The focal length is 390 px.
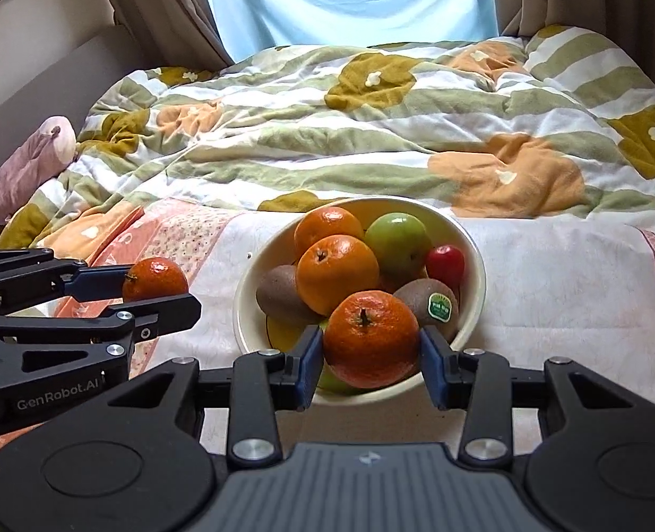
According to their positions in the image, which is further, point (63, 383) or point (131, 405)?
point (63, 383)

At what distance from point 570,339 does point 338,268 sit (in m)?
0.182

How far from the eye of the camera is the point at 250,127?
39.54 inches

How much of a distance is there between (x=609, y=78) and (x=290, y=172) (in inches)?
31.64

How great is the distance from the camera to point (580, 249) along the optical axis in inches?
11.82

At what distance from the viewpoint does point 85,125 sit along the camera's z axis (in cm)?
119.5

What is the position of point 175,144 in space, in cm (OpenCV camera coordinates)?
(-45.2, -34.6, 106.4)

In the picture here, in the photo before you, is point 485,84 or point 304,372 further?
point 485,84

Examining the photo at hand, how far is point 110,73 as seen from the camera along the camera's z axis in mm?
1319

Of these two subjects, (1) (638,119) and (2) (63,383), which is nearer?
(2) (63,383)

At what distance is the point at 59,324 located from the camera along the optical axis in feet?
0.418

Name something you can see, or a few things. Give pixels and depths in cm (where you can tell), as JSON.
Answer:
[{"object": "pink soft toy", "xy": [26, 164]}, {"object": "bowl", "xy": [474, 255], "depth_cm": 29.0}]

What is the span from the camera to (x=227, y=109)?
3.541ft

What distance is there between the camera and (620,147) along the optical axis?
23.43 inches

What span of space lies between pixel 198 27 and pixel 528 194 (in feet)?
4.775

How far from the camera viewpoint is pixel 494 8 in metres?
1.002

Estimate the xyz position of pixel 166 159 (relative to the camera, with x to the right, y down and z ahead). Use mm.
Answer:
(-469, -297, 1046)

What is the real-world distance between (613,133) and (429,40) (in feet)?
3.002
